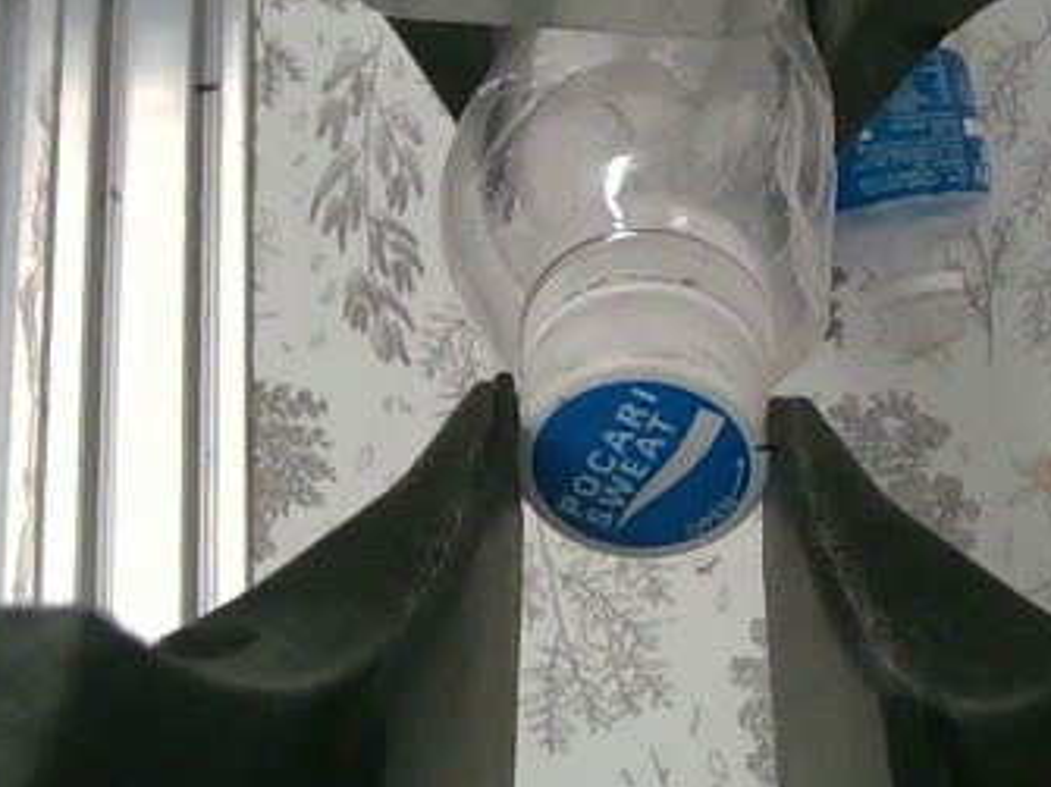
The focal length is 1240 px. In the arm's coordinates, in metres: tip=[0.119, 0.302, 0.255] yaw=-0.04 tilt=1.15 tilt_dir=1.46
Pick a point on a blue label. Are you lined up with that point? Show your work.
Blue label: at (644, 468)
Spot straight below the gripper: (653, 420)
Gap right in the image: about -0.003 m
Gap up in the image: about -0.007 m
Image right, in the arm's axes = (cos(yaw), sin(yaw)) = (cos(-0.04), sin(-0.04)) = (0.999, -0.040)
Image up, in the arm's axes = (-sin(yaw), cos(yaw)) = (0.040, 0.999)
Move = gap right * image right + gap up * image up = -0.003 * (0.999, -0.040) + (-0.007) * (0.040, 0.999) = (-0.003, -0.007) m
Goal = tip + move = (0.119, 0.302) + (-0.003, -0.007) = (0.116, 0.295) m
Length of the move = sqrt((-0.003)^2 + (-0.007)^2) = 0.008 m
Lined up (within 0.02 m)? 0.008 < 0.02, so yes
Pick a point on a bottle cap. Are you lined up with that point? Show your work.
Bottle cap: at (644, 368)
Spot straight below the gripper: (653, 420)
Gap right in the image: about -0.004 m
Gap up in the image: about 0.003 m
Image right, in the arm's axes = (cos(yaw), sin(yaw)) = (cos(-0.04), sin(-0.04)) = (0.999, -0.040)
Image up, in the arm's axes = (-sin(yaw), cos(yaw)) = (0.040, 0.999)
Move = gap right * image right + gap up * image up = -0.004 * (0.999, -0.040) + 0.003 * (0.040, 0.999) = (-0.004, 0.003) m
Goal = tip + move = (0.119, 0.302) + (-0.004, 0.003) = (0.115, 0.305) m
Length of the move = sqrt((-0.004)^2 + 0.003^2) = 0.005 m
Lined up (within 0.02 m)? 0.005 < 0.02, so yes
